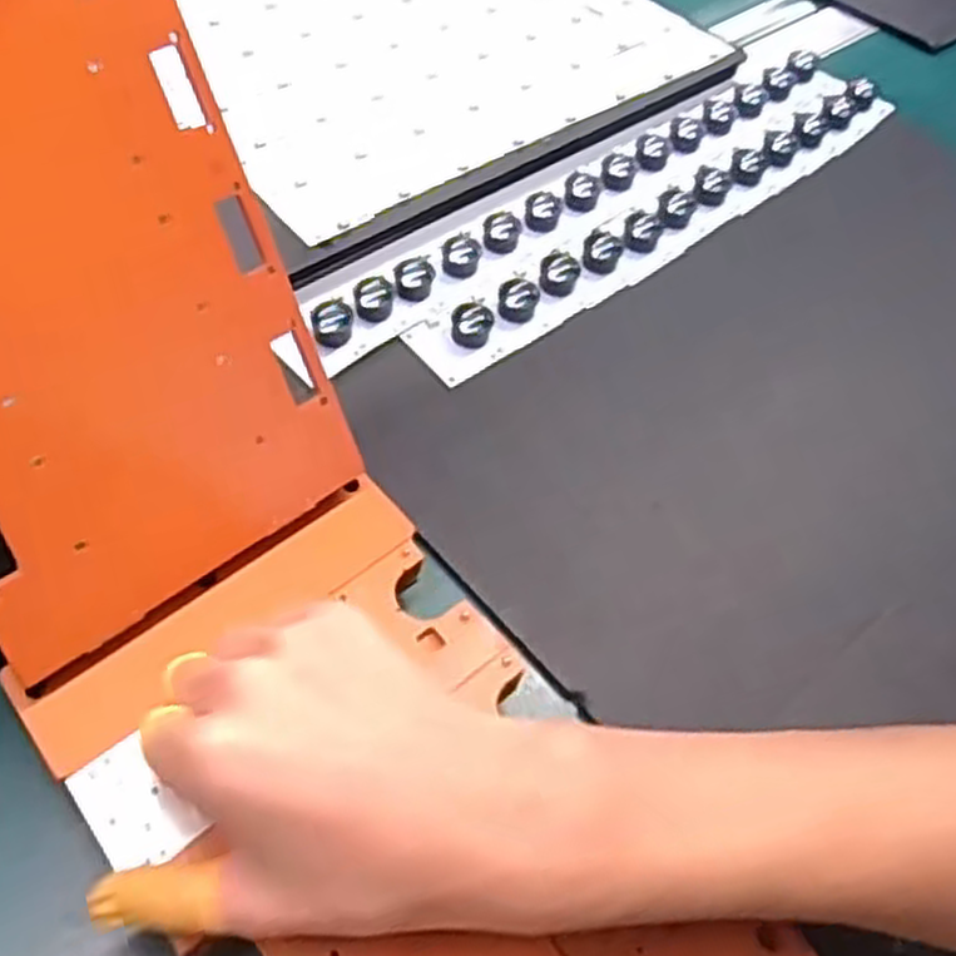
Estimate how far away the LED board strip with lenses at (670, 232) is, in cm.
58.6
